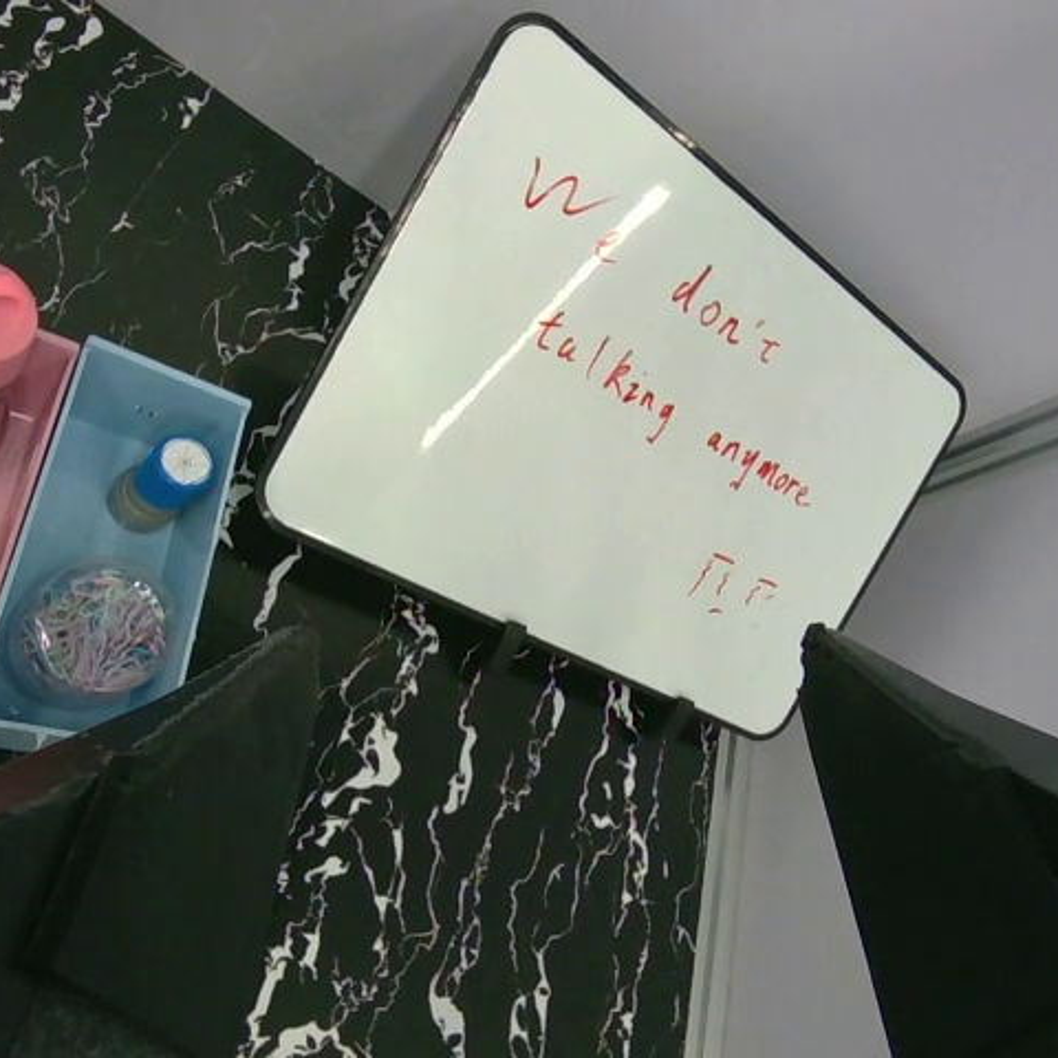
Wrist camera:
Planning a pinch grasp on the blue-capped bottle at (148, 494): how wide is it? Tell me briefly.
Probably around 2.7 centimetres.
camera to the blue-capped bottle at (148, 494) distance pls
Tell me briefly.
It's roughly 40.4 centimetres from the lens.
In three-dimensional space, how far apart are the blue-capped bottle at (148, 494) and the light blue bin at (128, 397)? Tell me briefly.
It comes to 4.8 centimetres.
